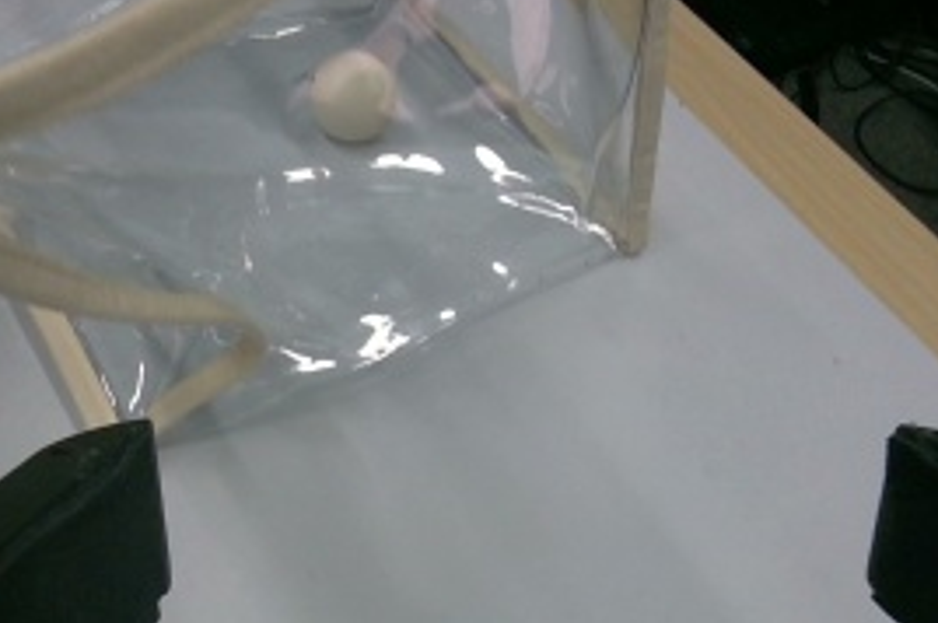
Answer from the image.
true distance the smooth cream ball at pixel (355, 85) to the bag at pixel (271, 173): 6.7 cm
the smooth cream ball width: 4.2 cm
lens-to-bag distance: 34.4 cm
